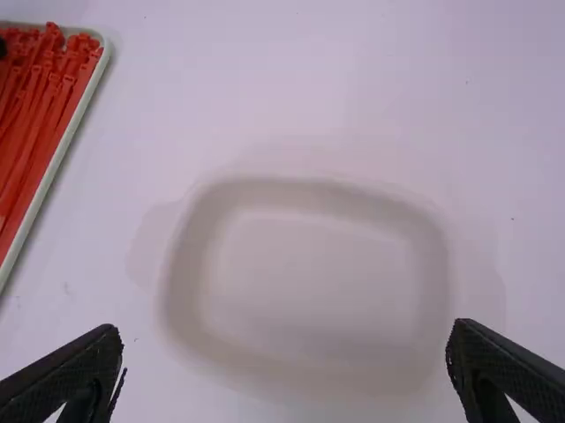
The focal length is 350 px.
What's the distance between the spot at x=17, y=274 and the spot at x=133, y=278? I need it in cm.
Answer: Around 10.3cm
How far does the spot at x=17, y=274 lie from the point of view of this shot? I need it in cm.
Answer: Around 28.2cm
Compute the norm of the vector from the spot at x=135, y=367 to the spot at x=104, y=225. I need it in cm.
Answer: Around 11.9cm
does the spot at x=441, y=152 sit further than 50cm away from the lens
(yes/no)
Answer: No
